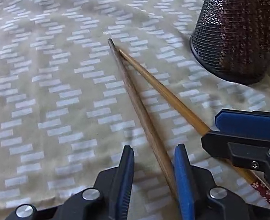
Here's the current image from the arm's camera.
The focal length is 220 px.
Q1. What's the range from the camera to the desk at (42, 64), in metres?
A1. 0.166 m

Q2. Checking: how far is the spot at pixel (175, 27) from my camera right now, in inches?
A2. 8.2 in

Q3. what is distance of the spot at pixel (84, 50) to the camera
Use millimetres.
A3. 179 mm

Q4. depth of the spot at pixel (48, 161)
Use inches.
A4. 4.9 in

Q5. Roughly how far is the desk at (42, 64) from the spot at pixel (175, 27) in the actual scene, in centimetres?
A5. 13.0 cm

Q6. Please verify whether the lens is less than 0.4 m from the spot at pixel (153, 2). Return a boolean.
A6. true

